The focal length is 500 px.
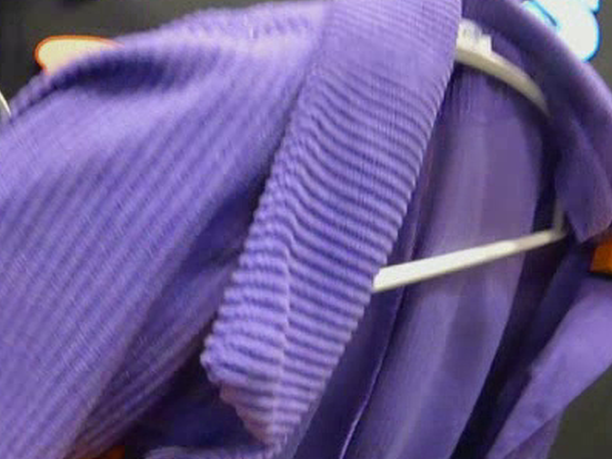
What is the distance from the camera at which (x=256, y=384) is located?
0.309ft

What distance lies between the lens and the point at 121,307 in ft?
0.301

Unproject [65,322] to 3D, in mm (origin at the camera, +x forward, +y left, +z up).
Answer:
(89, 47, -22)

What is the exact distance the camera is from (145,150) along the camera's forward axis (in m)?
0.093

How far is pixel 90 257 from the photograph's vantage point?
0.090 m

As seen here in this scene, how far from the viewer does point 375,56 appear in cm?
10.7

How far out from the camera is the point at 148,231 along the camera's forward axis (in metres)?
0.093

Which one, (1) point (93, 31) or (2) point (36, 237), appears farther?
(1) point (93, 31)

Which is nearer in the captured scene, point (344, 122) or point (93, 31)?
point (344, 122)

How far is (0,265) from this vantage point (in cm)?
8.5

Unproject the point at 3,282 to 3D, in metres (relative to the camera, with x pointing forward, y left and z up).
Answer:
(0.085, 0.060, -0.013)

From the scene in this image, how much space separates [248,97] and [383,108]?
3.0 centimetres

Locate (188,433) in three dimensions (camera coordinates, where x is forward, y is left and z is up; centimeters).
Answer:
(11.0, 2.6, -5.8)

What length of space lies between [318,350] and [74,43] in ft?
2.351

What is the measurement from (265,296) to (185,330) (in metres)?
0.020

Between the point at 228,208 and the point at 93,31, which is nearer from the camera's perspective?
the point at 228,208

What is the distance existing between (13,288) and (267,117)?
0.220 ft

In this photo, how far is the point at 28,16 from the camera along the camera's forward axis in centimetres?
61.9

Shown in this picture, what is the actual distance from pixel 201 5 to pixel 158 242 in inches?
25.78

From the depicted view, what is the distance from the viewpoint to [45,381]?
0.088 m

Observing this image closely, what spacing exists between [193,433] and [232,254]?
0.053 meters
